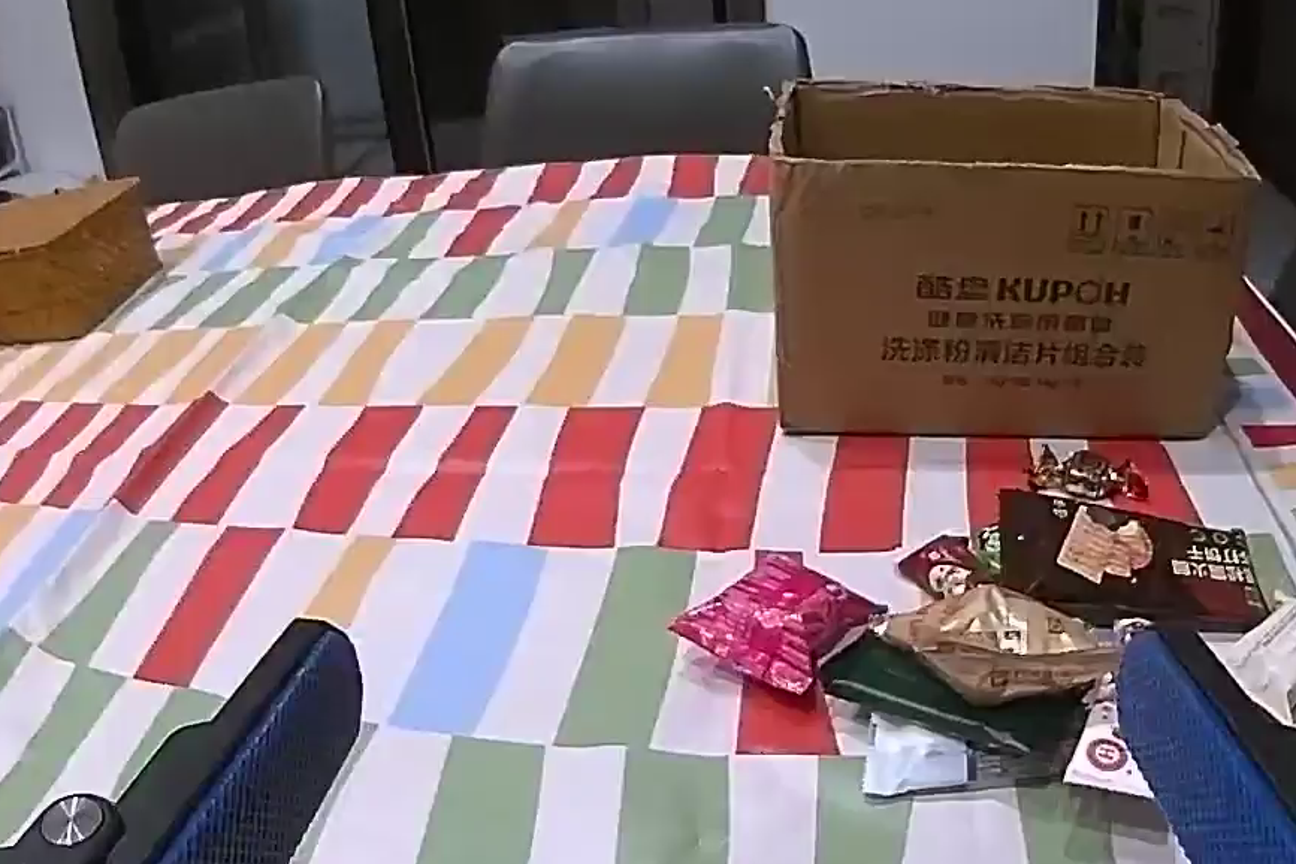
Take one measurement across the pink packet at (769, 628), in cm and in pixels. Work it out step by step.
True size ≈ 5.0 cm
Edges: (738, 675), (810, 568)
Size in pixels = √((810 - 738)² + (675 - 568)²) = 129 px
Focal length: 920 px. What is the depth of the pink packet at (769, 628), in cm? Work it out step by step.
Distance = focal length · true size / size in pixels = 920 · 5.0 / 129 = 35.7 cm
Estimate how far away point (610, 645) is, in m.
0.360
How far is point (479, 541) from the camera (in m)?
0.419
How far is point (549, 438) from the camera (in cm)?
49.0
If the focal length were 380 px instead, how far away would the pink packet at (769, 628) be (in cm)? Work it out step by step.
Distance = focal length · true size / size in pixels = 380 · 5.0 / 129 = 14.7 cm
